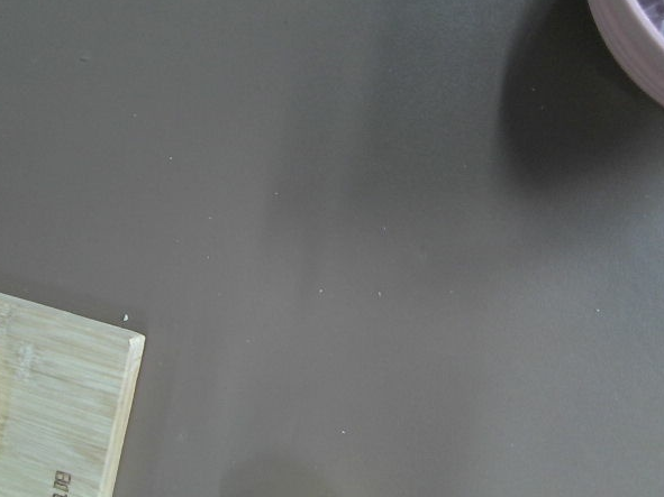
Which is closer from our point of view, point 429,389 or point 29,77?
point 429,389

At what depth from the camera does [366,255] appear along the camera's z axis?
0.29 metres

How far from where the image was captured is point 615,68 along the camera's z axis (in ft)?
0.89

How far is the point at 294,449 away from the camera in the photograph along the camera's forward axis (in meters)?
0.29

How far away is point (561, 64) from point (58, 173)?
11.67 inches

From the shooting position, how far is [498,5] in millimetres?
279

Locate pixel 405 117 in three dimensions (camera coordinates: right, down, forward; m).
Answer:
(0.040, -0.072, 0.286)

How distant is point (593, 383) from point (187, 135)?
262 millimetres

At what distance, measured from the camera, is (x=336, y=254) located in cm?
29.1

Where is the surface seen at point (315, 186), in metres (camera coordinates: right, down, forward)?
(-0.010, -0.035, 0.293)

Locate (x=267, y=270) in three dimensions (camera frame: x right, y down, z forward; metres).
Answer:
(-0.037, 0.013, 0.297)

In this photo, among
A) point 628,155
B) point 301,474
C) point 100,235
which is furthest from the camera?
point 100,235

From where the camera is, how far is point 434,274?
282mm

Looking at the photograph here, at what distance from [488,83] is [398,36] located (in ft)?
0.18

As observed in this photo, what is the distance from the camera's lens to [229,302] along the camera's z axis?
0.30m

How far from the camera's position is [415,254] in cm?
28.4

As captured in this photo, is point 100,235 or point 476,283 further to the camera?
point 100,235

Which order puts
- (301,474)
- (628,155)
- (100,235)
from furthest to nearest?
(100,235) > (301,474) > (628,155)

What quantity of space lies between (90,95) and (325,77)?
0.477 ft

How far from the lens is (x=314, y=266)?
293 millimetres

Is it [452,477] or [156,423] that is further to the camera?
[156,423]

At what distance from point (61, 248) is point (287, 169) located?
5.86 inches

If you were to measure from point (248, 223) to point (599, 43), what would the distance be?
0.21 meters
